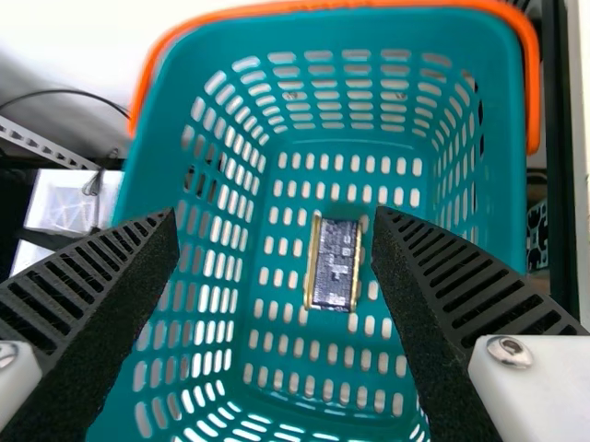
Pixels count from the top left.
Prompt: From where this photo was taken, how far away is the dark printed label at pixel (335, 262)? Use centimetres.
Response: 35.5 cm

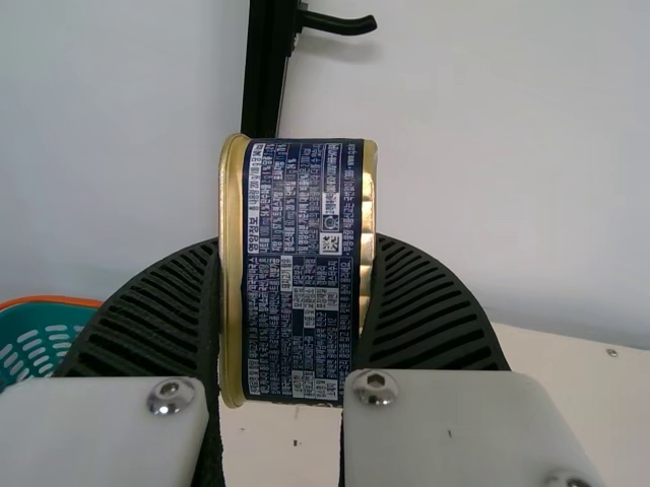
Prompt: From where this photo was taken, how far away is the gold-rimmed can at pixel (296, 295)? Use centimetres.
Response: 11.6 cm

